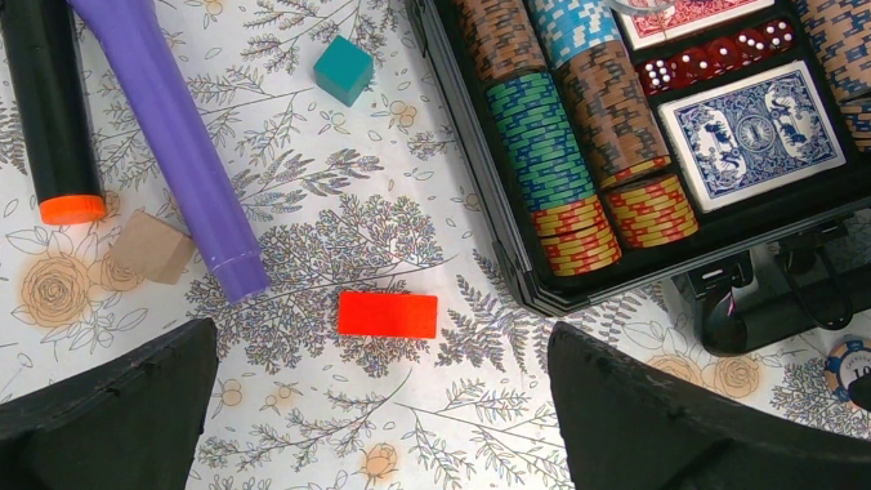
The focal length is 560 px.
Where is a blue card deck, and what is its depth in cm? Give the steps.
Position in the image: (755, 136)
Edge pixels: (732, 81), (770, 189)
Size in the image = sqrt((770 - 732)^2 + (189 - 81)^2) = 114 px
Physical size ≈ 6.5 cm
Distance from the camera = focal length * physical size / size in the image = 560 * 6.5 / 114 = 31.9 cm
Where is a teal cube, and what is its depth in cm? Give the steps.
Position in the image: (343, 68)
Edge pixels: (328, 93), (360, 49)
Size in the image = sqrt((360 - 328)^2 + (93 - 49)^2) = 54 px
Physical size ≈ 3.1 cm
Distance from the camera = focal length * physical size / size in the image = 560 * 3.1 / 54 = 32.1 cm
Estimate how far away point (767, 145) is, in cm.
31.0
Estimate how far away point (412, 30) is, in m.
0.342
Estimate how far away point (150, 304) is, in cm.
32.1
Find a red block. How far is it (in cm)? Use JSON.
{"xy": [388, 313], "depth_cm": 30.8}
